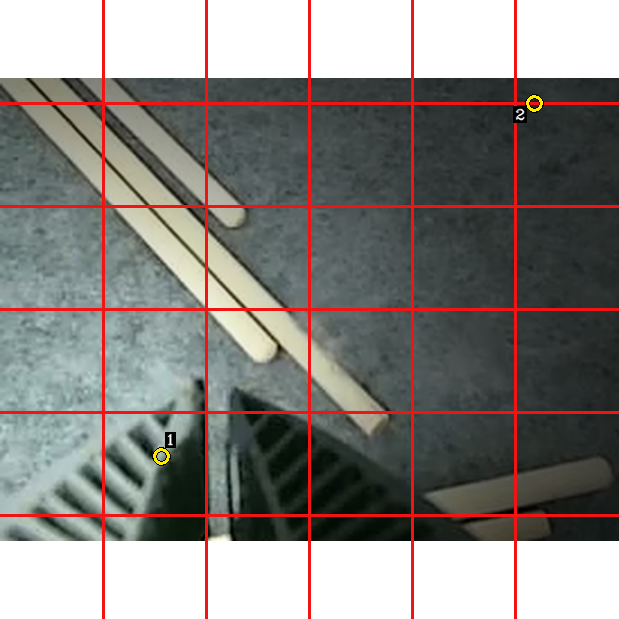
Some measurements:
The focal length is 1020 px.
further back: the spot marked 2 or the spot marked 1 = the spot marked 2
